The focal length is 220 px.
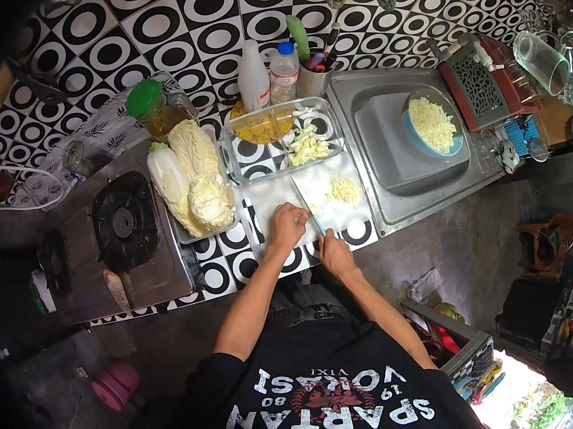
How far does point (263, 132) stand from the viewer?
1.812 feet

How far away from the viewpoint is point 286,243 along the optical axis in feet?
1.564

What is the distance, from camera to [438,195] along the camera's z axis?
0.569 metres

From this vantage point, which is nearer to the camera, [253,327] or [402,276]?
[253,327]

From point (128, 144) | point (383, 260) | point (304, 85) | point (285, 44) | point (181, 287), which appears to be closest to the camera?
point (285, 44)

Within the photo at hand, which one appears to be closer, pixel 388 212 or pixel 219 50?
pixel 219 50

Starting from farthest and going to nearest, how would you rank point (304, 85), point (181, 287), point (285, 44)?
point (304, 85)
point (181, 287)
point (285, 44)

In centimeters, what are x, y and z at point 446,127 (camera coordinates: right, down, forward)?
(45.6, -25.6, 47.6)

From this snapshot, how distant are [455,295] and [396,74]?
178.5cm

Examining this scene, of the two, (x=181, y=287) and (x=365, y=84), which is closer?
(x=181, y=287)

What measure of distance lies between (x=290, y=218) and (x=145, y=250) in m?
0.348

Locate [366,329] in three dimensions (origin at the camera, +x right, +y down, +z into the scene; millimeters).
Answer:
(146, 218, 354)

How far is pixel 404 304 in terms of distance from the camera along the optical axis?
1308 millimetres

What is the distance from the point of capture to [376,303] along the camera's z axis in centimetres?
38.1

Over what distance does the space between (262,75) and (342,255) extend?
1.435 ft

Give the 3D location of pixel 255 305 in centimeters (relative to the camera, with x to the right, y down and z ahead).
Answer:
(-5.9, 16.4, 37.3)

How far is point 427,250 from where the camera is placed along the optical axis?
1.385 metres

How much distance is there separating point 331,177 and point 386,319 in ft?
1.214

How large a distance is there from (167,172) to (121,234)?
0.745 ft

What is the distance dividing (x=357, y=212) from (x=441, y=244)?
1329 mm

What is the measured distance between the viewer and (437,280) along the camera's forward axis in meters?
1.377

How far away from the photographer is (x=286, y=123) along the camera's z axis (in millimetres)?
558

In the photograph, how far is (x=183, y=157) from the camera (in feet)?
1.414
